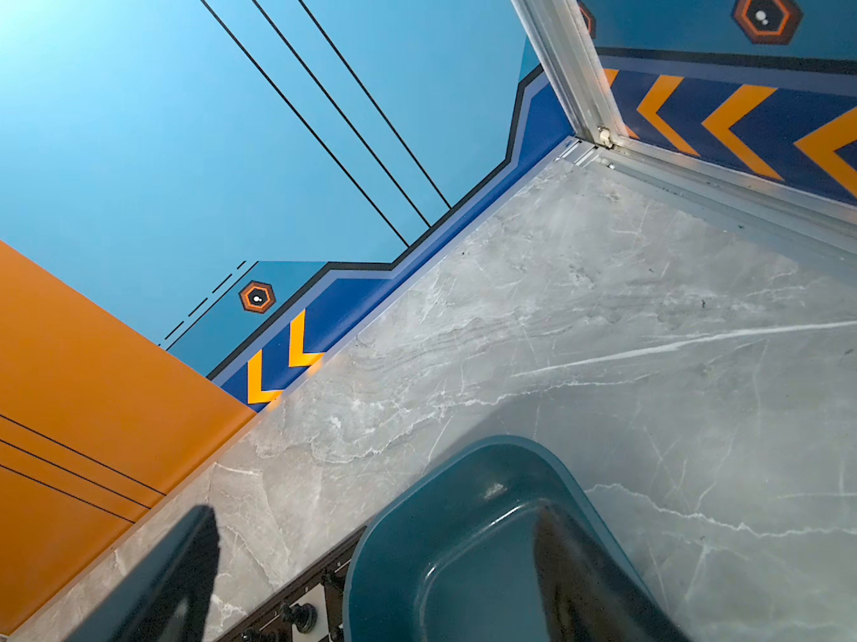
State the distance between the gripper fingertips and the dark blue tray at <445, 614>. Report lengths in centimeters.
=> 26 cm
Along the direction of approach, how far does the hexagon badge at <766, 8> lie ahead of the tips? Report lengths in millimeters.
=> 268 mm
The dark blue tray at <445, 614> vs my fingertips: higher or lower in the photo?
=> lower
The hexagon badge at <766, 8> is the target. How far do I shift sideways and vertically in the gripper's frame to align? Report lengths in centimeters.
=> 27 cm to the right, 11 cm up
